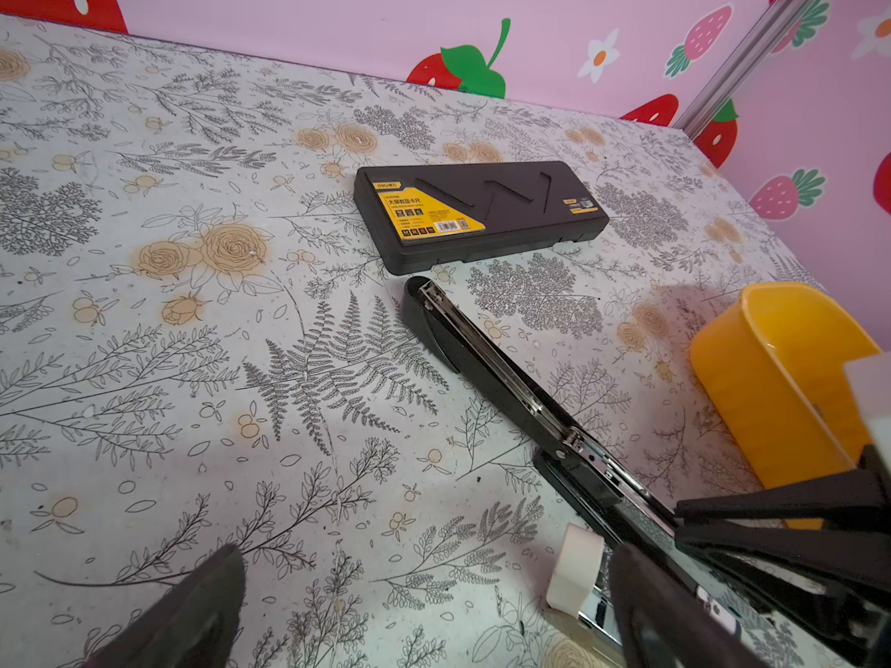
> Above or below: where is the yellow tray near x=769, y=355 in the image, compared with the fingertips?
above
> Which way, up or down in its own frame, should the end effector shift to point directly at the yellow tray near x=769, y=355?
down
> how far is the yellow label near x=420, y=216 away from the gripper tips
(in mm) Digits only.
248
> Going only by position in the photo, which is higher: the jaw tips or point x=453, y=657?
the jaw tips
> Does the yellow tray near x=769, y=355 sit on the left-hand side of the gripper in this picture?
no
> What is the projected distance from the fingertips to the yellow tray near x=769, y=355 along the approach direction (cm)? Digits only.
18.0
